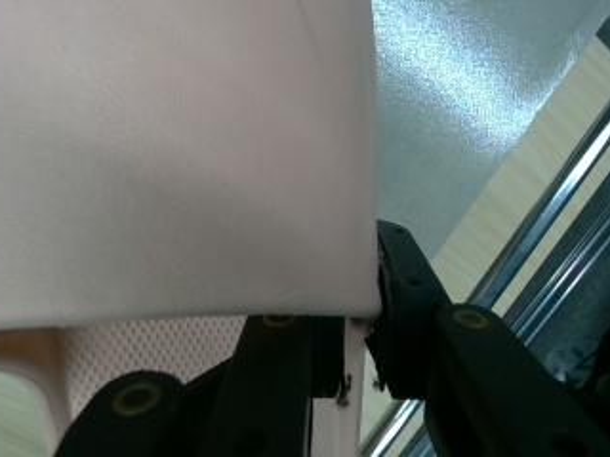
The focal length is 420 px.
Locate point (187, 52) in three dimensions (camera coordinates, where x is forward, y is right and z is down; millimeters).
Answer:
(70, -20, -30)

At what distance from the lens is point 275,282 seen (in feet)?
0.24

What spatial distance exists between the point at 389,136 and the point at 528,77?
60 millimetres

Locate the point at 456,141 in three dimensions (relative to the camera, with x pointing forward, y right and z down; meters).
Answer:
(0.157, 0.058, -0.033)

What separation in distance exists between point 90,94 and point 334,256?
1.92 inches

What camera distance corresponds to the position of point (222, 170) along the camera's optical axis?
70 millimetres

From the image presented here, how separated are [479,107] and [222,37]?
0.386 ft

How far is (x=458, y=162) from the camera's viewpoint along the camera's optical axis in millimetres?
159

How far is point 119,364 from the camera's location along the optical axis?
0.475ft

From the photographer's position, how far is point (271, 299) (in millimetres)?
73

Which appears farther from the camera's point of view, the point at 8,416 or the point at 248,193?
the point at 8,416

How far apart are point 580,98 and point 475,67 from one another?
0.26 m

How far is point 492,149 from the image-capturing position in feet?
0.52

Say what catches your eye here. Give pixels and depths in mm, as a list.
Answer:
- pink slipper (130, 160): 67 mm
- rack (595, 151): 162 mm

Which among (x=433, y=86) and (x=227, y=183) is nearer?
(x=227, y=183)

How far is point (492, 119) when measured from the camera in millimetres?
157

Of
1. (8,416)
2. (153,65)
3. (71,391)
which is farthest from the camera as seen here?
(8,416)

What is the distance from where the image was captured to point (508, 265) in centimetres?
18.3
